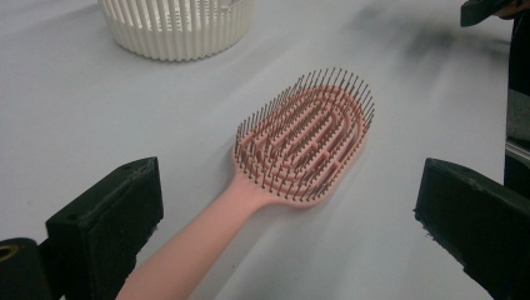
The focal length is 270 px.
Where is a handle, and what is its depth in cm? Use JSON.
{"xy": [164, 279], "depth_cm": 11.9}
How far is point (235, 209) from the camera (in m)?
0.144
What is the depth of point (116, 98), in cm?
21.3
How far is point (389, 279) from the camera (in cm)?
15.8
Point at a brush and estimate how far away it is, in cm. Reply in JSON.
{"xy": [300, 139], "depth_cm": 19.7}
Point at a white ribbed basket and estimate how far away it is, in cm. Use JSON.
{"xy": [201, 26], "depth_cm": 22.6}
